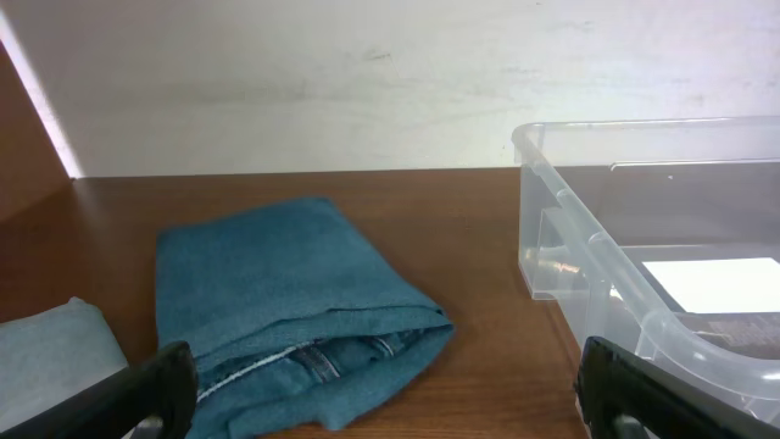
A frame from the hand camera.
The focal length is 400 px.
Suppose the pale grey cloth at (x=61, y=353) gets flicked horizontally so it crosses the whole picture before leaving. Does it go right or left?
A) left B) right

B

If I push the pale grey cloth at (x=61, y=353) from its right side, will it move toward the centre or away from the centre of the photo?
A) toward the centre B) away from the centre

B

